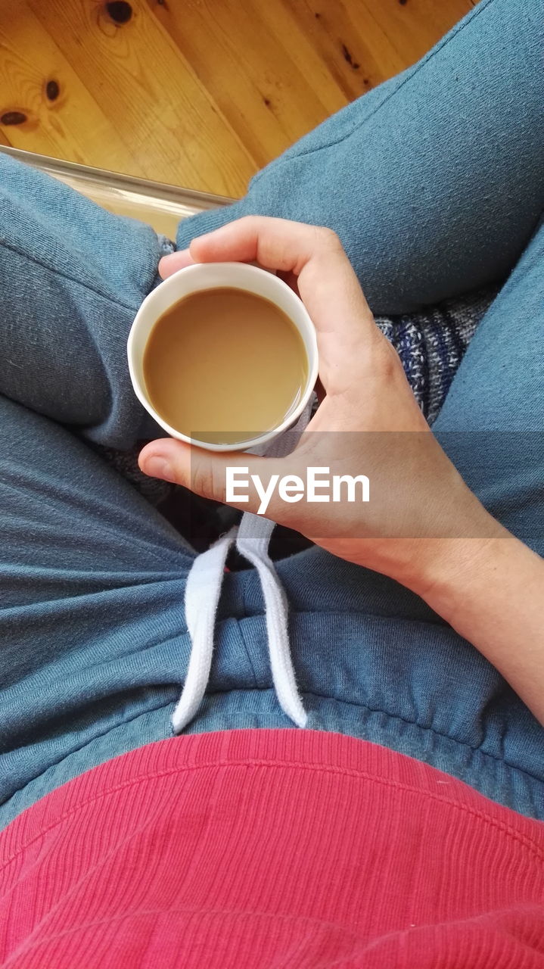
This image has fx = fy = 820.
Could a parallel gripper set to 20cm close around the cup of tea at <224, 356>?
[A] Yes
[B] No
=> A
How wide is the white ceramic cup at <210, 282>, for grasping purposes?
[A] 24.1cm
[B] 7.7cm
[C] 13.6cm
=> B
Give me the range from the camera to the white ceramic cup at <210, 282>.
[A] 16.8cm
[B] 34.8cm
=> B
